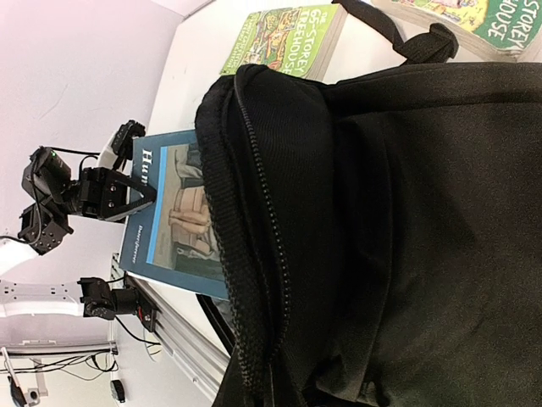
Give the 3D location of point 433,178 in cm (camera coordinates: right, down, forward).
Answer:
(13.5, -2.1, 20.7)

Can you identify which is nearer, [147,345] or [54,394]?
[147,345]

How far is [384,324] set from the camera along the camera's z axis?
8.35 inches

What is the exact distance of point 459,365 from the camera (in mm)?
168

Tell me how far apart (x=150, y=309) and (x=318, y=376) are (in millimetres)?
468

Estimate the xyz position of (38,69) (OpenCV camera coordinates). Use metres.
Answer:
(-0.559, -0.331, 0.517)

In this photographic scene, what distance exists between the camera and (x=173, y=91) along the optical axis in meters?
0.664

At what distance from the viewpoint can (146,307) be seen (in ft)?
1.918

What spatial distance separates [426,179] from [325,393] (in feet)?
0.672

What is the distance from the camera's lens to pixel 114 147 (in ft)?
1.181

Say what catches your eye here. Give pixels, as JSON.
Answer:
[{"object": "coarse black zipper", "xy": [272, 210]}]

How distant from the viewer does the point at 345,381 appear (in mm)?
204

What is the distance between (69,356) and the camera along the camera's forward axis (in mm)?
665

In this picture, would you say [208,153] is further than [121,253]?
No

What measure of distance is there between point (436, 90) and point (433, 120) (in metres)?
0.025

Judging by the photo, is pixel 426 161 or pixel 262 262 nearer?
pixel 262 262

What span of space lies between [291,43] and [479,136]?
0.272 m

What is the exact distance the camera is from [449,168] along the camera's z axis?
0.645 ft
